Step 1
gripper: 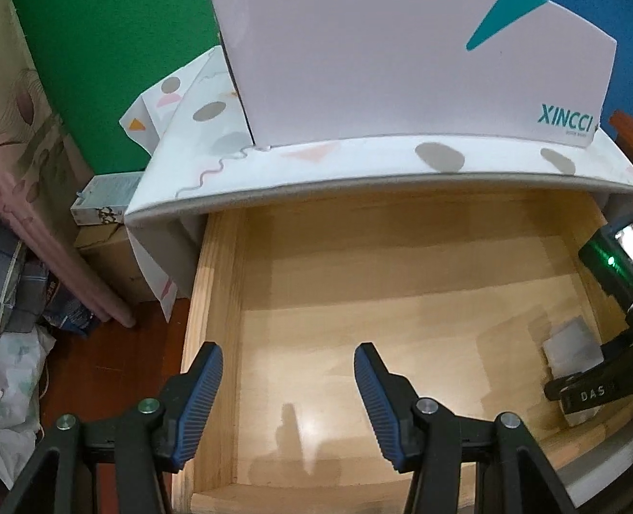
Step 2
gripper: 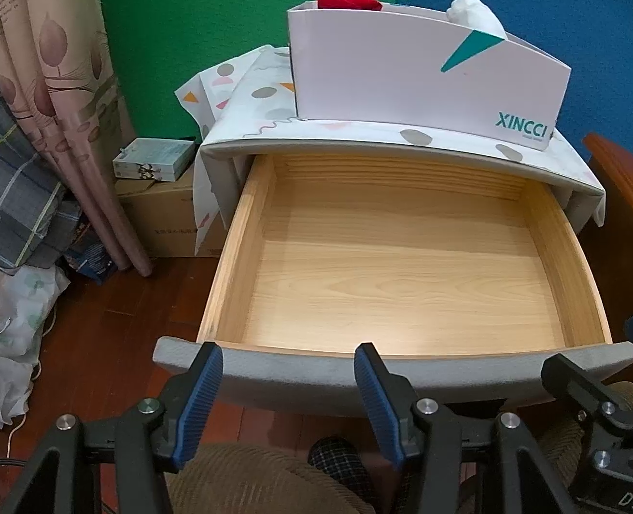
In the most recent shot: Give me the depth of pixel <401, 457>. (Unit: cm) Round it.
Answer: about 6 cm
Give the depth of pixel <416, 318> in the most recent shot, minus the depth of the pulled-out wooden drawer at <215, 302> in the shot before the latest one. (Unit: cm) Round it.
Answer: 9 cm
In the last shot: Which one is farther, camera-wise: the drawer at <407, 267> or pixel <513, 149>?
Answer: the drawer at <407, 267>
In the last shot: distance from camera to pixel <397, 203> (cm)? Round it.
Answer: about 40 cm
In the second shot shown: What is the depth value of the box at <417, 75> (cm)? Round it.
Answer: about 22 cm
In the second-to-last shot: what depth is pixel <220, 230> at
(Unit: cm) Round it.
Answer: about 24 cm
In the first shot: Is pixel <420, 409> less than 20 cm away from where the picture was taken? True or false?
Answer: true
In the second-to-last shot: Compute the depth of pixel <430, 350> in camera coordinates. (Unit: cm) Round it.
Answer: about 23 cm
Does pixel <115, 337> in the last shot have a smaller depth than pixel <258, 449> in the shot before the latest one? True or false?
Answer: false
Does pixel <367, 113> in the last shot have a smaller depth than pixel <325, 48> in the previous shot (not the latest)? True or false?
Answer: false
